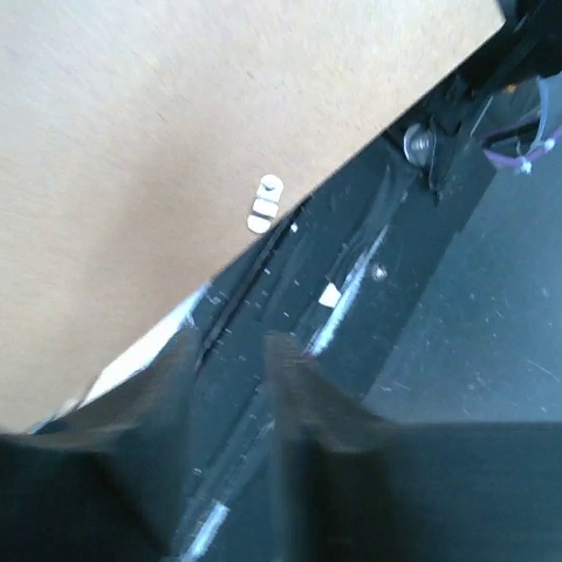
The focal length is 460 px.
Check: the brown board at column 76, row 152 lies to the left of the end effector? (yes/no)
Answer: Yes
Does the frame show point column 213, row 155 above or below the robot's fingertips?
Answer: Above
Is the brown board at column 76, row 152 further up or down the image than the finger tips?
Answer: Up
